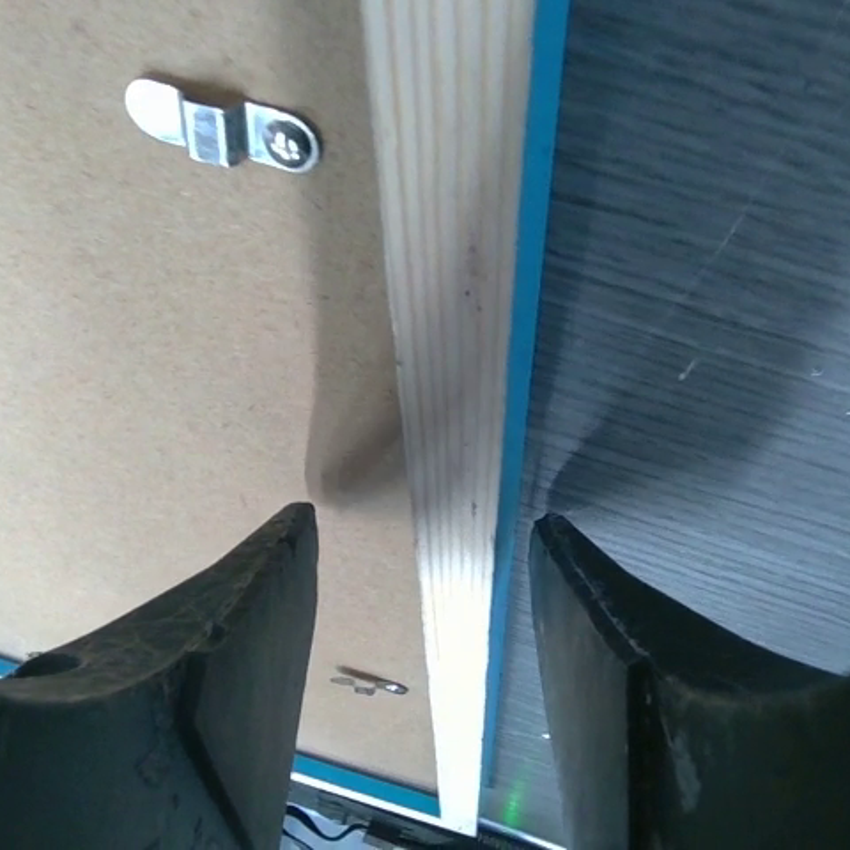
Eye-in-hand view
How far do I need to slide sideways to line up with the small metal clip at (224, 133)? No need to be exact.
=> left 2 centimeters
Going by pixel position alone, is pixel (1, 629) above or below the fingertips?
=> below
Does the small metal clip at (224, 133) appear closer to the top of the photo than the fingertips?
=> yes
